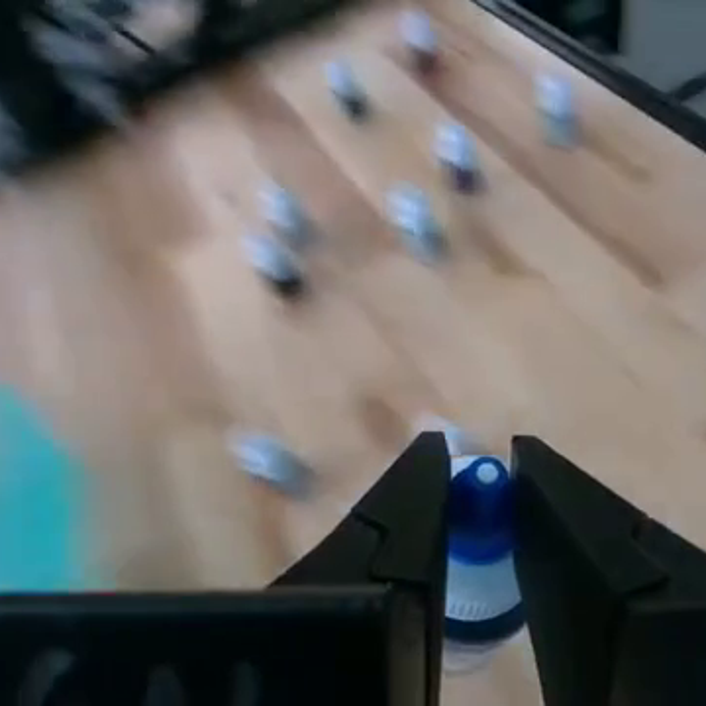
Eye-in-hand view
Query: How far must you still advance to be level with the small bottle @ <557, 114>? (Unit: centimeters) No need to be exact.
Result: 39
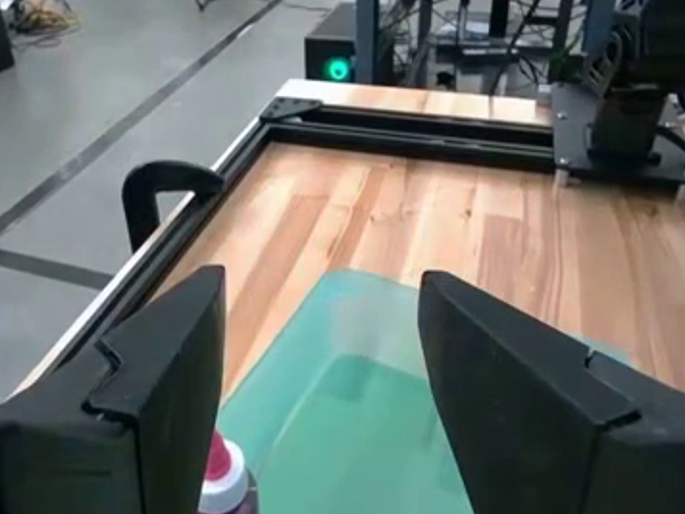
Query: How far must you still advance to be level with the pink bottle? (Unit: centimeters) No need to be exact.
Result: 10
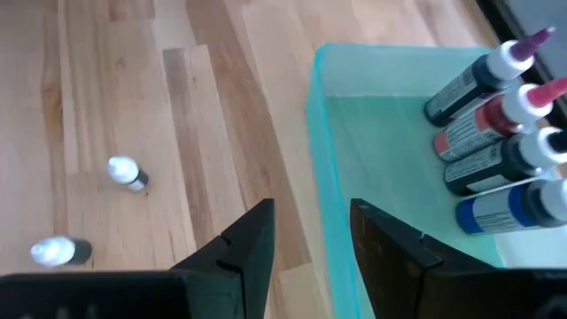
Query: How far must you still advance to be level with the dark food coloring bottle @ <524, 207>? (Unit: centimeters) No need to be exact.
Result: 9
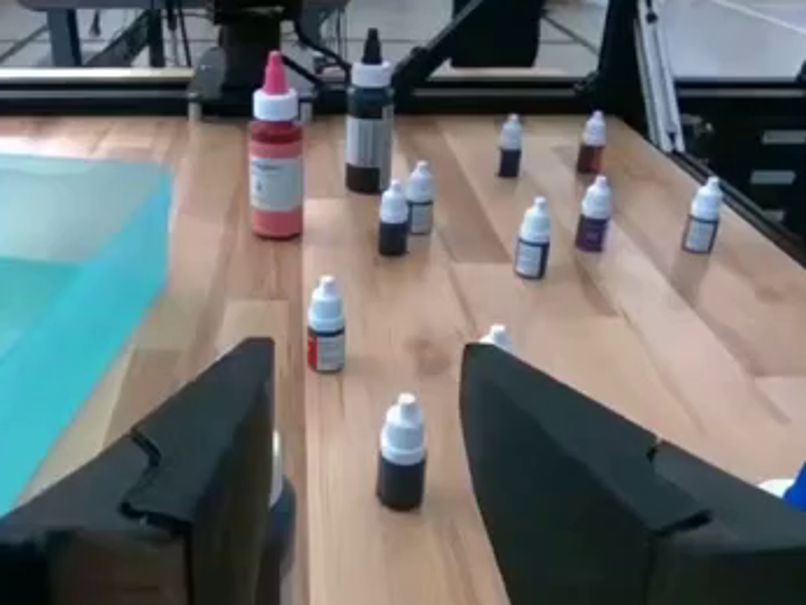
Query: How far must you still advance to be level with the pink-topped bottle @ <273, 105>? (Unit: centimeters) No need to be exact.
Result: 37
